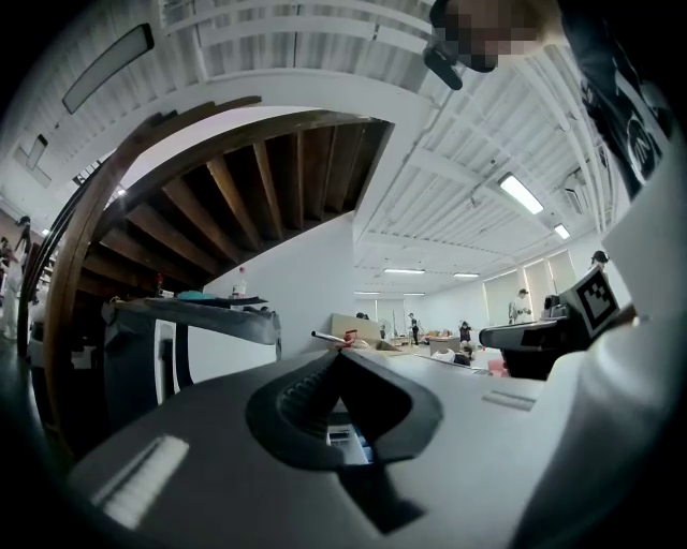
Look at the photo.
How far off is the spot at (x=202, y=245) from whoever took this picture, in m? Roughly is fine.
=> 1.18m
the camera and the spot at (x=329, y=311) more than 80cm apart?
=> yes
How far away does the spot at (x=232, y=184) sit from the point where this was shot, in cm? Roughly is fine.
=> 92cm
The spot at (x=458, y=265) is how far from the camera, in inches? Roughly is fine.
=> 182in
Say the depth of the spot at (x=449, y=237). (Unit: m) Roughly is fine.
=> 3.23m
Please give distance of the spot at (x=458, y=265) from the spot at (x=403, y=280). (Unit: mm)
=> 1941mm
